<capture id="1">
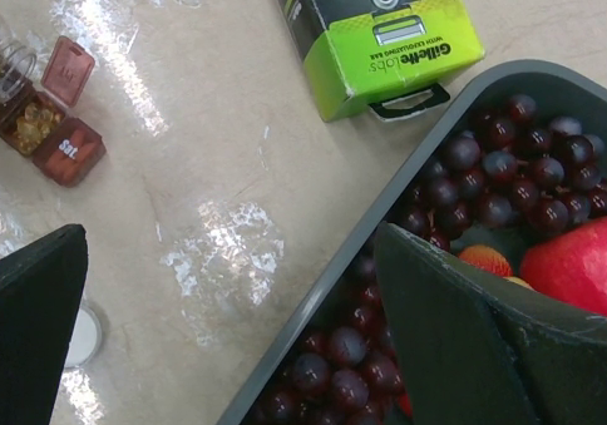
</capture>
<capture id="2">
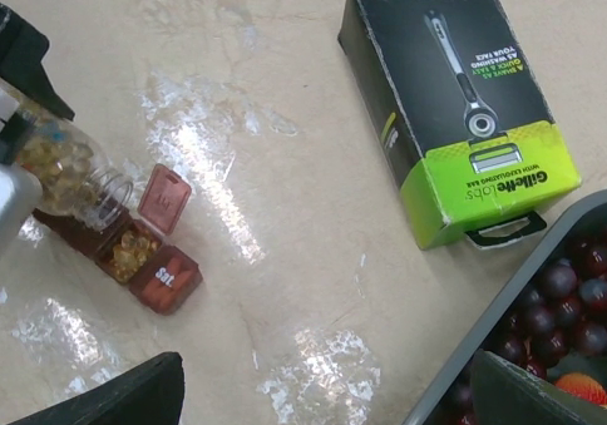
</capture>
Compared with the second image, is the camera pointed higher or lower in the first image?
lower
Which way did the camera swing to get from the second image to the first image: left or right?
right
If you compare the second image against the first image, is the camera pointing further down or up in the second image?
up
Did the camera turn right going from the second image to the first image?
yes
